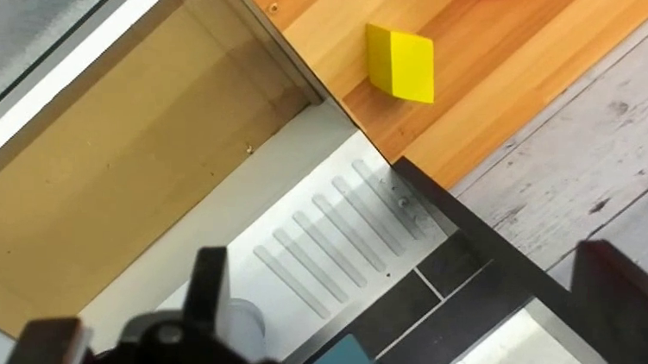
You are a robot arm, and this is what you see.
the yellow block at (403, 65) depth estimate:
0.397 m
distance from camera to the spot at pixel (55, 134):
0.474 m
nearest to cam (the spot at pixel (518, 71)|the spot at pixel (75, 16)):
the spot at pixel (518, 71)
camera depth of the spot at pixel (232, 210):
0.488 m
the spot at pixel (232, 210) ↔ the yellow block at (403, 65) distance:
0.178 m
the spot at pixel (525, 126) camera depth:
0.463 m
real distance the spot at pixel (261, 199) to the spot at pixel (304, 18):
0.137 m
